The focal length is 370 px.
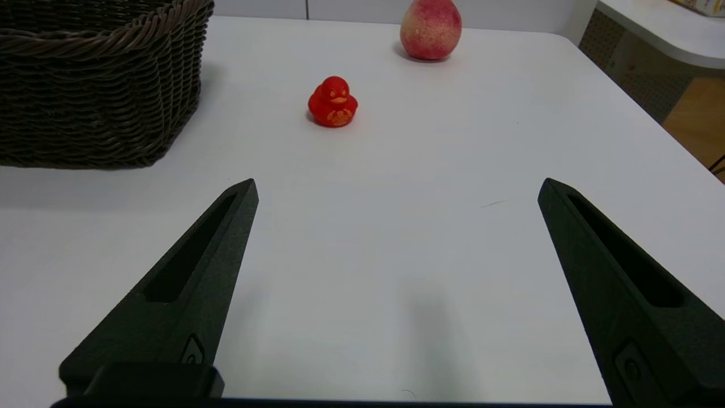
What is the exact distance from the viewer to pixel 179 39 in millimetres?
275

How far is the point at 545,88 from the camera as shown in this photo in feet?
1.441

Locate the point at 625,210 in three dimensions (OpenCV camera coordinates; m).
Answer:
(0.196, 0.001, 0.275)

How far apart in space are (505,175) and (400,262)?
0.133 metres

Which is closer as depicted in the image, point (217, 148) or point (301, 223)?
point (301, 223)

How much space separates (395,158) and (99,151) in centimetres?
22.6

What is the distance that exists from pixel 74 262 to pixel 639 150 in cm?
45.5

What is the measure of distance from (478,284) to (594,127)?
258 millimetres

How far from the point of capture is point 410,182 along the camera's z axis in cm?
28.8

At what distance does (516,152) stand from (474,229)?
0.117 m

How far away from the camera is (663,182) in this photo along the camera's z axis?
305 mm

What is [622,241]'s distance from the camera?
0.094 meters

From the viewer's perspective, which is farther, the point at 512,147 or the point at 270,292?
the point at 512,147

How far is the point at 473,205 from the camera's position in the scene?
0.272 meters

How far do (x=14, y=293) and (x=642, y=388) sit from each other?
27.9 centimetres

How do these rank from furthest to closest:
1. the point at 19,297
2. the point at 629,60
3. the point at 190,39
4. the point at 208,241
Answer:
the point at 629,60, the point at 190,39, the point at 19,297, the point at 208,241

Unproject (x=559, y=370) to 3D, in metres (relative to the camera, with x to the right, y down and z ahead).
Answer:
(0.096, 0.080, 0.182)

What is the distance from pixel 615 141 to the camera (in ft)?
1.155

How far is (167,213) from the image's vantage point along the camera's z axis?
0.824 feet

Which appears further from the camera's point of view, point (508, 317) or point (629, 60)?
point (629, 60)

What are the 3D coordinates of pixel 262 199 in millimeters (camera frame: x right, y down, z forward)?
(-74, -7, 267)

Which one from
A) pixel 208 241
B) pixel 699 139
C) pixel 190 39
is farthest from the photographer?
pixel 699 139

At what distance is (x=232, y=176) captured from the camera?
28.4cm
